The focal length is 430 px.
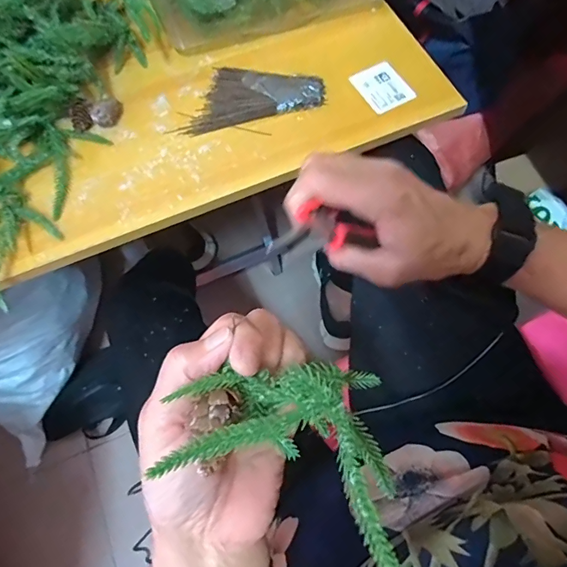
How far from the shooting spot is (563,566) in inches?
8.73

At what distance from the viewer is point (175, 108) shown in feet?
1.507

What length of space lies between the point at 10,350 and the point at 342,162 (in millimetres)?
648

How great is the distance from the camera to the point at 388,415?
15.93 inches

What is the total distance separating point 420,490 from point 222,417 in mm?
185

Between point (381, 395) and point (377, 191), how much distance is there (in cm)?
26.9

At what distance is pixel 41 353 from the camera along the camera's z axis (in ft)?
2.356

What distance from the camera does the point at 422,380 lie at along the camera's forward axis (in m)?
0.425

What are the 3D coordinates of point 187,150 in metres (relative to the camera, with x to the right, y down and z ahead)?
(-0.097, -0.134, 0.438)

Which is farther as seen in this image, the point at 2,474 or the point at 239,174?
the point at 2,474

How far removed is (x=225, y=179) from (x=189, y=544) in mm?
317

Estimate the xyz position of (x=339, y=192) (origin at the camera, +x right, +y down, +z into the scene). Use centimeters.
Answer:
(3.3, -5.4, 25.7)

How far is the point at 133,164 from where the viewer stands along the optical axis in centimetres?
43.4

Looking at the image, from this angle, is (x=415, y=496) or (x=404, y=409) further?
(x=404, y=409)

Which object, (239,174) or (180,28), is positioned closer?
(239,174)

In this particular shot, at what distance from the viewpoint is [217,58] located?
49.1cm

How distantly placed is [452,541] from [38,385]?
71.5cm

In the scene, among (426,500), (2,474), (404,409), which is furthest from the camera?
(2,474)

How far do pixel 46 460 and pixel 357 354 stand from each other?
656 millimetres

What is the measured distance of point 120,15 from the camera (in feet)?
1.563

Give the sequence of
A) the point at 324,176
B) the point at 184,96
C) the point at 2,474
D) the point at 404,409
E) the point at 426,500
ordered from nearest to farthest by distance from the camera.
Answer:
the point at 324,176 < the point at 426,500 < the point at 404,409 < the point at 184,96 < the point at 2,474

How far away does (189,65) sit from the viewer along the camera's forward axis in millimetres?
487

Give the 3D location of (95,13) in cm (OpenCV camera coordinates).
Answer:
(-19.9, -28.6, 46.2)
